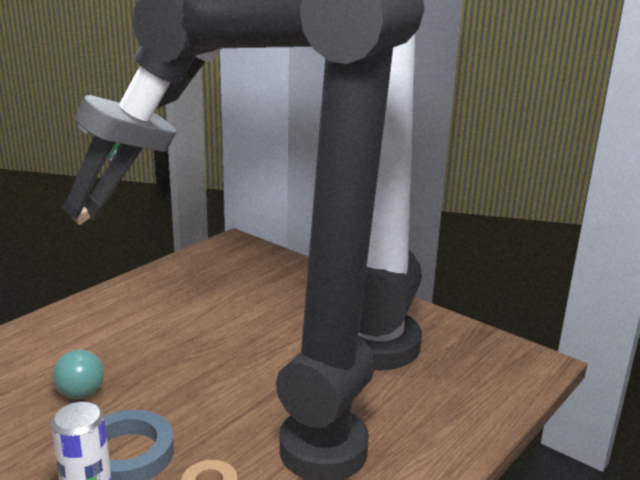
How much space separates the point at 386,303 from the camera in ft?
3.481

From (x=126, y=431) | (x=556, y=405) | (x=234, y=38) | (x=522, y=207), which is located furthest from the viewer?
(x=522, y=207)

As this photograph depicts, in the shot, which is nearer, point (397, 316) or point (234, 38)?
point (234, 38)

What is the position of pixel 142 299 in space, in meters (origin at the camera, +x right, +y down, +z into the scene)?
(-0.303, 0.101, 1.276)

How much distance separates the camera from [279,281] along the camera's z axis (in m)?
1.349

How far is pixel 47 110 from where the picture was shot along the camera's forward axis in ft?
13.570

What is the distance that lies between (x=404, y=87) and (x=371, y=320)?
0.335 meters

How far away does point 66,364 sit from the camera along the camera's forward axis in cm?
99.1

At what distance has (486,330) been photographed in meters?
1.214

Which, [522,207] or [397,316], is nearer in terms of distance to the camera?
[397,316]

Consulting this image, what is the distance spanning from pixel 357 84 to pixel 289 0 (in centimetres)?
11.5

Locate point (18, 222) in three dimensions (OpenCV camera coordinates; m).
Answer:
(-1.472, -0.085, 3.655)

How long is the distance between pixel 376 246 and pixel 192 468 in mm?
386

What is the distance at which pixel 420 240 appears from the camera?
258.5cm

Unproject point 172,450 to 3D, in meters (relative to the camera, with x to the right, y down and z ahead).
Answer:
(-0.181, 0.259, 0.919)

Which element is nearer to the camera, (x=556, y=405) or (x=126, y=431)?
(x=126, y=431)

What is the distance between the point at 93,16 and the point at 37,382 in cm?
321.5

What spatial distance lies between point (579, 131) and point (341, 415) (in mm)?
3107

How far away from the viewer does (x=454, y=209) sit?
3920mm

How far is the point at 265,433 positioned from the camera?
38.10 inches

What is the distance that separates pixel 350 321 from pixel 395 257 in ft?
0.839

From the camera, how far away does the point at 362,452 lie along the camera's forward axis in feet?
2.946

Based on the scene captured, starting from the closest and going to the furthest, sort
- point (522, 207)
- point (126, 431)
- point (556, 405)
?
1. point (126, 431)
2. point (556, 405)
3. point (522, 207)
